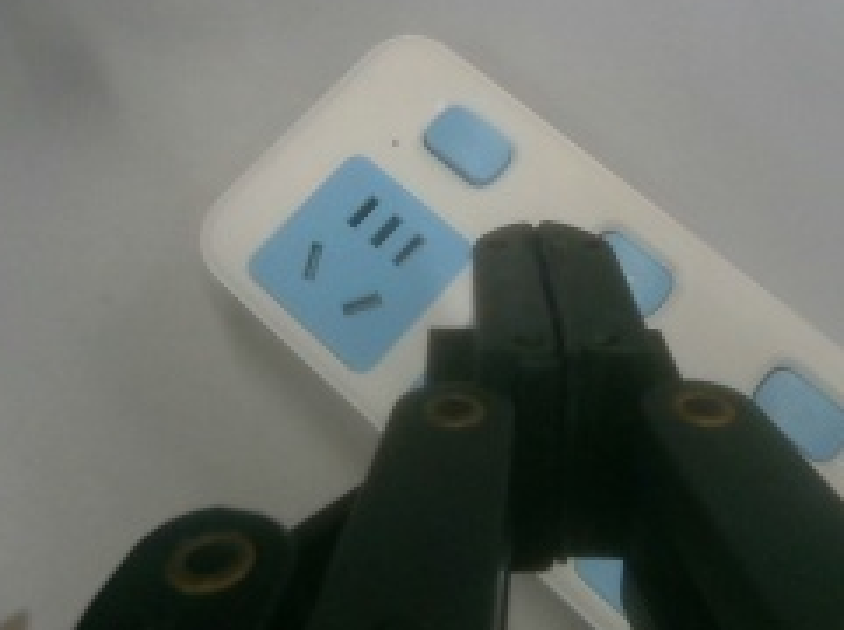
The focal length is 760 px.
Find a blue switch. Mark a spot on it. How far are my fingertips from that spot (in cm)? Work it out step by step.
Where the fingertips would meet: pixel (528, 278), depth ≈ 11.2 cm
Blue switch: pixel (467, 141), depth ≈ 15.8 cm
Forward = object depth − fingertip depth = 15.8 − 11.2 = 4.6 cm
Right of the fingertips ≈ -0.9 cm
Down from the fingertips ≈ -2.6 cm
Distance = √(forward² + right² + down²) = √(4.6² + (-0.9)² + (-2.6)²) = 5.4 cm
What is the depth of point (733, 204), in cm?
18.7
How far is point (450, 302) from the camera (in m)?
0.150
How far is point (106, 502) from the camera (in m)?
0.168
